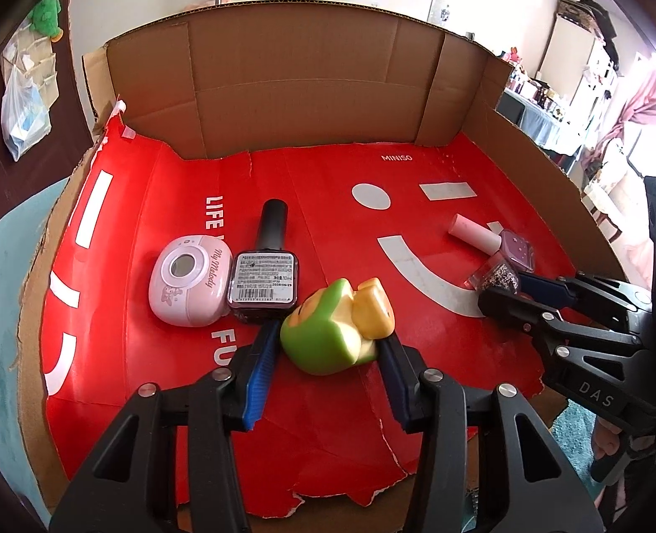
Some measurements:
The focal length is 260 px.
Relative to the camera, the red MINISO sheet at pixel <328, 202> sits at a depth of 185 millimetres.
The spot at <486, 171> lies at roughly 227 millimetres from the camera.
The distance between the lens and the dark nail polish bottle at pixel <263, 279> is 121 millimetres.
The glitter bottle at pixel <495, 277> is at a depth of 140 millimetres.
